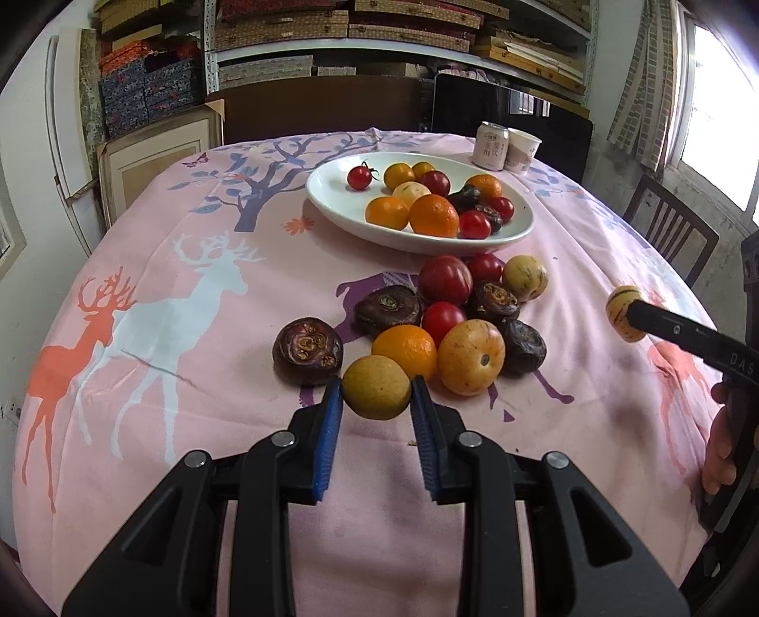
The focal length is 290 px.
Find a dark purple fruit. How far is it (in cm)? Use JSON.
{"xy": [307, 352], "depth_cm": 16.0}
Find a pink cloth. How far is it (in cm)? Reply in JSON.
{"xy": [170, 356], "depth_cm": 16.2}
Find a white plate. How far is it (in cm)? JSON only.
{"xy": [330, 172], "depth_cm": 32.8}
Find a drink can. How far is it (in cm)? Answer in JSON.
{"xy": [491, 144], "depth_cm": 44.4}
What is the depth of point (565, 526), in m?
0.040
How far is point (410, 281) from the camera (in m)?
0.234
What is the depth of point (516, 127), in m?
1.026
